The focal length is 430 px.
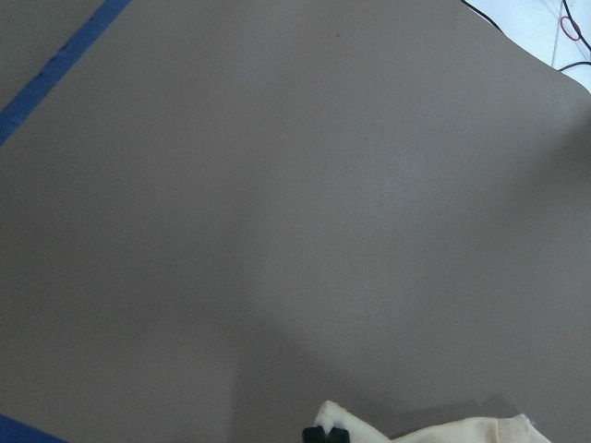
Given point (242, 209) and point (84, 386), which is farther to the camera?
point (242, 209)

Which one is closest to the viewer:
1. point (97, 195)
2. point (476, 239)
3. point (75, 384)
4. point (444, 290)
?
point (75, 384)

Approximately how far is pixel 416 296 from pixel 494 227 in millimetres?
89

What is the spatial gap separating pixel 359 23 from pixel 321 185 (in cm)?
13.7

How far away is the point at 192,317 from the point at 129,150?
9.1cm

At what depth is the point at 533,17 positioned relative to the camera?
0.604 m

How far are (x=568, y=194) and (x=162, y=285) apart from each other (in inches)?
12.49

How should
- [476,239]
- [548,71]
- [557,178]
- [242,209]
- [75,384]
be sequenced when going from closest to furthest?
[75,384]
[242,209]
[476,239]
[557,178]
[548,71]

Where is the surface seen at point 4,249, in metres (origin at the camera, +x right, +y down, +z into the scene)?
(-0.127, 0.011, 0.187)

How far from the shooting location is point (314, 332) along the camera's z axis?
22.8 centimetres

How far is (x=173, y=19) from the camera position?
253mm

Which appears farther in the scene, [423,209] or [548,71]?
[548,71]

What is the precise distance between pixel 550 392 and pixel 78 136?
31.9 cm

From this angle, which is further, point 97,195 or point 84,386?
point 97,195

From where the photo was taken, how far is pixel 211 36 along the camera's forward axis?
10.23 inches

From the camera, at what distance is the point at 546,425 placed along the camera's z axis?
265 mm

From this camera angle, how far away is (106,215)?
0.207 metres

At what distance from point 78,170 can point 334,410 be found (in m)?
0.170

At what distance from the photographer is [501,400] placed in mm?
259

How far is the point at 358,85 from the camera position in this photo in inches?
11.52

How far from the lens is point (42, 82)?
0.214 m

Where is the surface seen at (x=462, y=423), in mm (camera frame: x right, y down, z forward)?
(91, 109, 233)

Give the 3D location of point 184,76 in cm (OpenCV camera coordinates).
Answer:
(-6.4, -8.4, 24.5)
